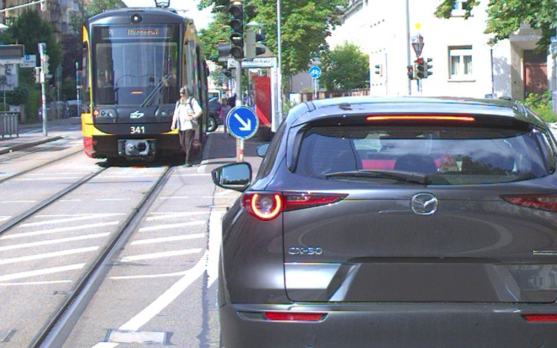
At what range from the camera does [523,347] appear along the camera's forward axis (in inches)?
343

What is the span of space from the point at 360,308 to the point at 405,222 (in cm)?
40

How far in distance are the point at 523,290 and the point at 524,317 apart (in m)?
0.12

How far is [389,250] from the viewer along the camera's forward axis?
8756mm

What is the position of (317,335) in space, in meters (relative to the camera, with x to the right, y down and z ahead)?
(0.16, 0.67, 8.74)

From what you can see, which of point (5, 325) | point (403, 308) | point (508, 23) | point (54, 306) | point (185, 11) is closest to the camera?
point (403, 308)

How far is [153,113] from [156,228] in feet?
70.7

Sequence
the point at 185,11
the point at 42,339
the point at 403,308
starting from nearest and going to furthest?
the point at 403,308
the point at 42,339
the point at 185,11

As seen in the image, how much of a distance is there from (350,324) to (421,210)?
560 mm

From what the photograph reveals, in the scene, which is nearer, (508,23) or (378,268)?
(378,268)

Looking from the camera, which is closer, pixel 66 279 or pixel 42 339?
pixel 42 339

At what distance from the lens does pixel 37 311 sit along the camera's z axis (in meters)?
14.8

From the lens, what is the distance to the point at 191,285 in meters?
16.8

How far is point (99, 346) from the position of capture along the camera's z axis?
1277 cm

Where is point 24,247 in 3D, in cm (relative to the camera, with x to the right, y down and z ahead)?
(-255, 74, 2106)

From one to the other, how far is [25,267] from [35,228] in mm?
5577

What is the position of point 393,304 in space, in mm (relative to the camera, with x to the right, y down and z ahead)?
(492, 554, 8903)

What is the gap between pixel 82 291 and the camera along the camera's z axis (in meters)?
16.2

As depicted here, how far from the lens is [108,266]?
18674 mm

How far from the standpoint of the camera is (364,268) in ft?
28.9

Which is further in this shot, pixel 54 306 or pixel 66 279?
pixel 66 279

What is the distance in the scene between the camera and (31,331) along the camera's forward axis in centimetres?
1351

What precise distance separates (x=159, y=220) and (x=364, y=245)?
1636cm
